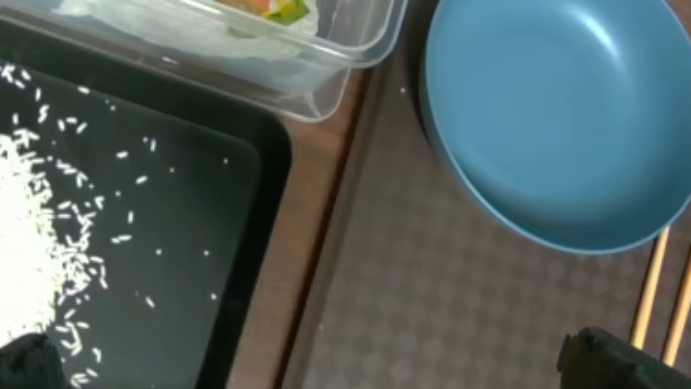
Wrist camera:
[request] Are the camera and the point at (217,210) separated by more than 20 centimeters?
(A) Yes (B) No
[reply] (A) Yes
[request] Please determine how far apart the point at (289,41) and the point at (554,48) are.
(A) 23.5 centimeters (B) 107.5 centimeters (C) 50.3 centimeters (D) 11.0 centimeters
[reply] (A) 23.5 centimeters
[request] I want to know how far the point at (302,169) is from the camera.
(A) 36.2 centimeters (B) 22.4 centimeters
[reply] (A) 36.2 centimeters
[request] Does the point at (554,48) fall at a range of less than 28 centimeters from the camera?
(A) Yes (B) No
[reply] (B) No
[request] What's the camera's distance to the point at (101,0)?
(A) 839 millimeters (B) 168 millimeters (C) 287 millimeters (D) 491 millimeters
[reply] (C) 287 millimeters
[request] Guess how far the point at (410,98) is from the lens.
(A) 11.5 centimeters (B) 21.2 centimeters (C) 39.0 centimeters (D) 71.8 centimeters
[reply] (C) 39.0 centimeters
